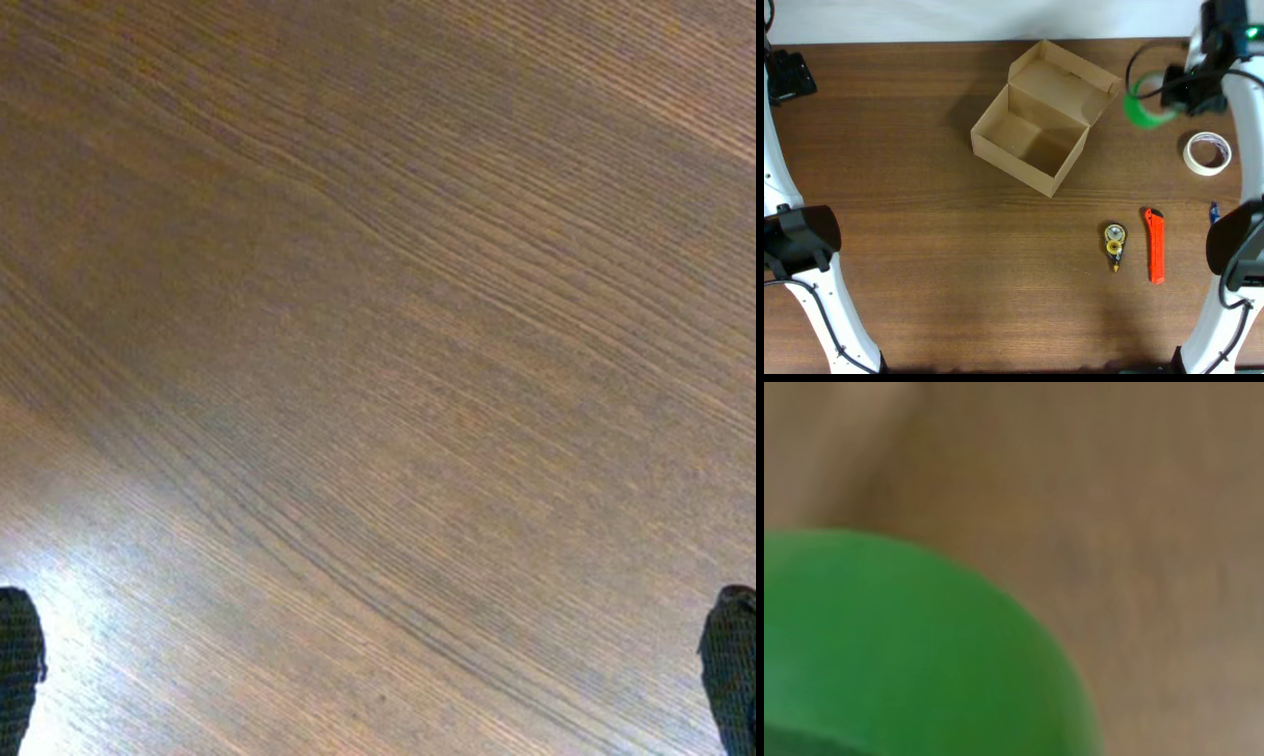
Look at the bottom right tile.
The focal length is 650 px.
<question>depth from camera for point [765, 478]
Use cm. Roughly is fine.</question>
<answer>Around 30 centimetres.</answer>
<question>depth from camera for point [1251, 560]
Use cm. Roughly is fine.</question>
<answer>Around 25 centimetres.</answer>
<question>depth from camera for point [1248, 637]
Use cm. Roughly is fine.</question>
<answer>Around 26 centimetres.</answer>
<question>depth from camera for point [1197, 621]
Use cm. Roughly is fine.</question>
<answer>Around 26 centimetres.</answer>
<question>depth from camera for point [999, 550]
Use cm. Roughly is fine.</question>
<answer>Around 28 centimetres.</answer>
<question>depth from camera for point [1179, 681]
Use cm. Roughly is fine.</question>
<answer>Around 27 centimetres.</answer>
